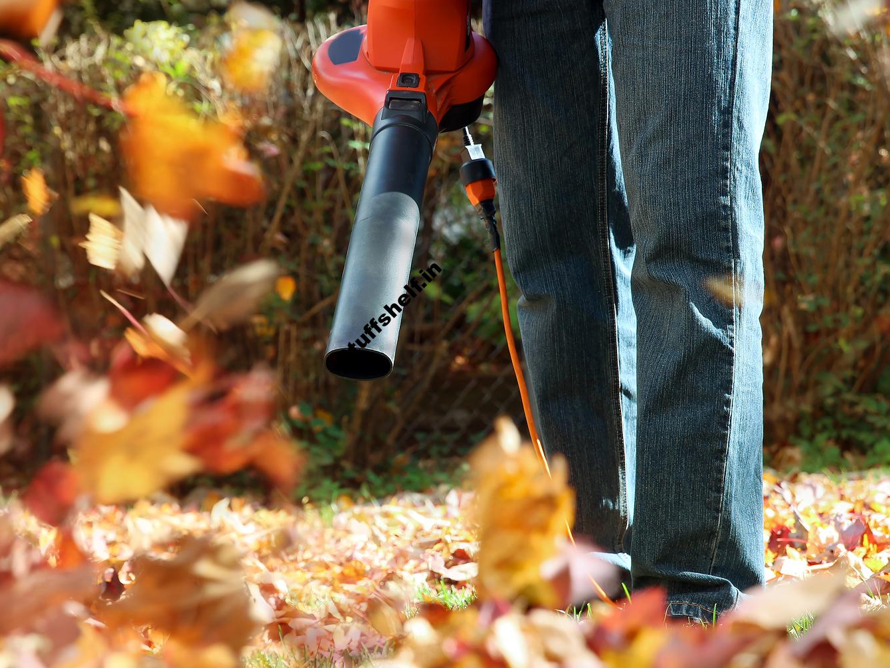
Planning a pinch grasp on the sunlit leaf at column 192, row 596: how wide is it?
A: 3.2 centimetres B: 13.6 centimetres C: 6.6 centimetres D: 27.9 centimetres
C

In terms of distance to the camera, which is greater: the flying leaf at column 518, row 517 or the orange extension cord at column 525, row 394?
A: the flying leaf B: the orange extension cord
B

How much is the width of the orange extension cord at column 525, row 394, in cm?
0.8 centimetres

